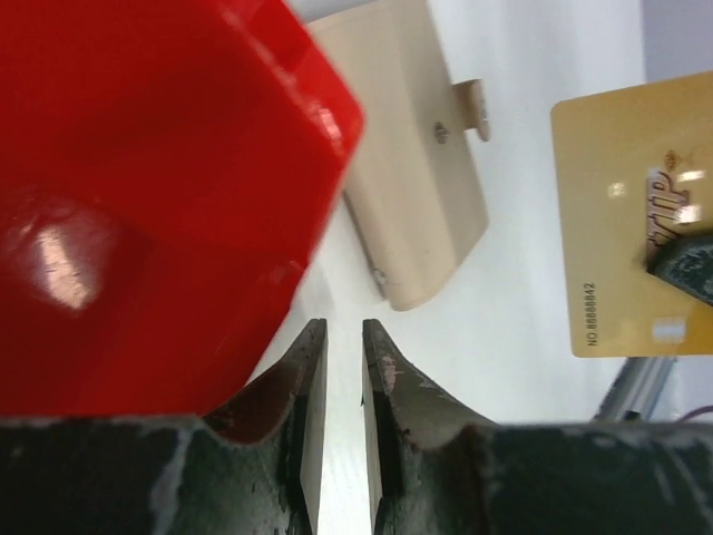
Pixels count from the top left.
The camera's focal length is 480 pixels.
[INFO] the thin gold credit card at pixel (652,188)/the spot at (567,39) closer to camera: The thin gold credit card at pixel (652,188).
